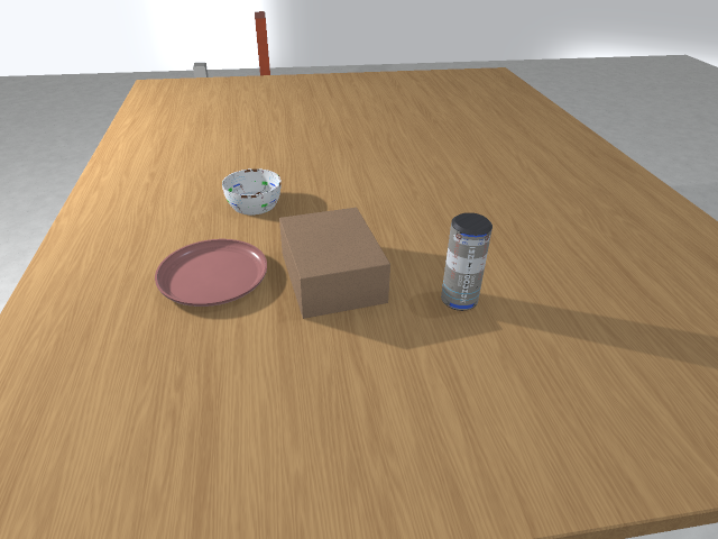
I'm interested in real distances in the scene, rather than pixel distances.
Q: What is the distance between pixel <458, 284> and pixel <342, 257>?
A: 162 mm
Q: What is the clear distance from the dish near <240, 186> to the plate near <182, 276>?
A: 97 mm
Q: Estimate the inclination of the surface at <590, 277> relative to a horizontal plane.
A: 0 deg
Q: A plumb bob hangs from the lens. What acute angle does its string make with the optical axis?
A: 54 deg
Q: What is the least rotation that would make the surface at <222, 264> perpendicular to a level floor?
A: 90 deg
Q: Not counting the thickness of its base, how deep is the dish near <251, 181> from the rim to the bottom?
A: 42 mm
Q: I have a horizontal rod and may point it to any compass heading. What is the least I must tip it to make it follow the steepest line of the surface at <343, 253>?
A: 0 deg
